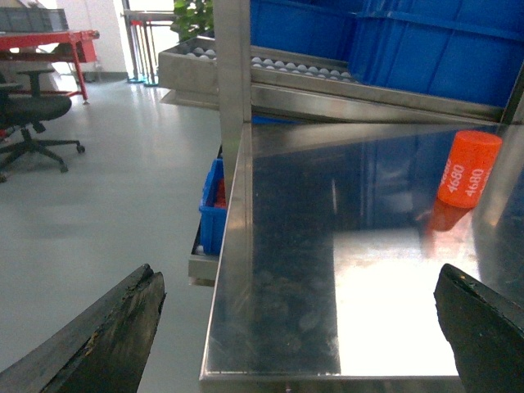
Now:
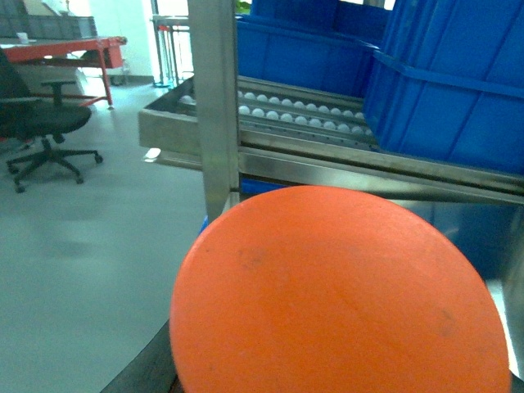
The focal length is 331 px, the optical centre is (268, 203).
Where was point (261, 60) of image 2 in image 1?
[253, 28]
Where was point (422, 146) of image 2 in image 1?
[406, 84]
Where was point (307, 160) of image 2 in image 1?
[310, 93]
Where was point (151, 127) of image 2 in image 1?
[170, 67]
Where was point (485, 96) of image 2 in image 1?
[456, 34]
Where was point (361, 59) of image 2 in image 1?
[344, 26]
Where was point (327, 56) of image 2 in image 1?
[312, 23]
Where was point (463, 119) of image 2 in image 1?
[438, 56]
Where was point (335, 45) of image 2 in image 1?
[320, 12]
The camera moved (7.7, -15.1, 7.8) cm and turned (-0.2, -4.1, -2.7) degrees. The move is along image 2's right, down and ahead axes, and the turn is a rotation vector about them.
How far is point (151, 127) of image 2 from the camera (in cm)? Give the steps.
In image 1: (170, 67)
Lens distortion: small
Without the rotation = (170, 67) rotated by (0.2, 4.1, 2.7) degrees = (202, 64)
Disparity in y = 64 - 127 = -63 px
Pixels from centre = 64 - 203 = -139 px
Depth = (focal length * move down - pixels from centre * move ahead) / disparity = (331 * (-15.1) - (-139) * 7.8) / (-63) = (-4998.1 - (-1084.2)) / (-63) = -3913.9 / (-63) = 62.1 cm
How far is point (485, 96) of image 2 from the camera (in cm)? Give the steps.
In image 1: (456, 34)
Lens distortion: small
Without the rotation = (456, 34) rotated by (0.2, 4.1, 2.7) degrees = (497, 35)
Disparity in y = 35 - 96 = -61 px
Pixels from centre = 35 - 203 = -168 px
Depth = (focal length * move down - pixels from centre * move ahead) / disparity = (331 * (-15.1) - (-168) * 7.8) / (-61) = (-4998.1 - (-1310.4)) / (-61) = -3687.7 / (-61) = 60.5 cm
